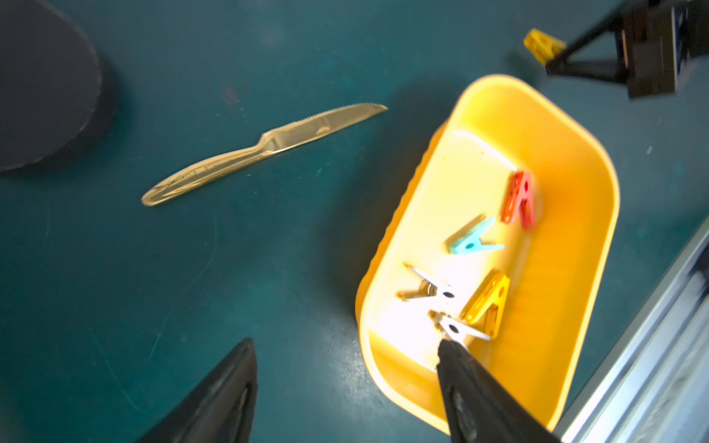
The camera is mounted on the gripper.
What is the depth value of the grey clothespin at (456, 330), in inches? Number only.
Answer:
9.0
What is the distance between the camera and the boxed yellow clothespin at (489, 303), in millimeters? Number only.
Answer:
234
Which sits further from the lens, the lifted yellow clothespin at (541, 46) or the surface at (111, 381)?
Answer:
lifted yellow clothespin at (541, 46)
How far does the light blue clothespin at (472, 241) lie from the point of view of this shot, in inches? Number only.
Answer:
9.2
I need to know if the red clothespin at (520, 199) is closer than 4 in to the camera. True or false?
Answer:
False
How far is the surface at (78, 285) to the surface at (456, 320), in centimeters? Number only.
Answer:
30.2
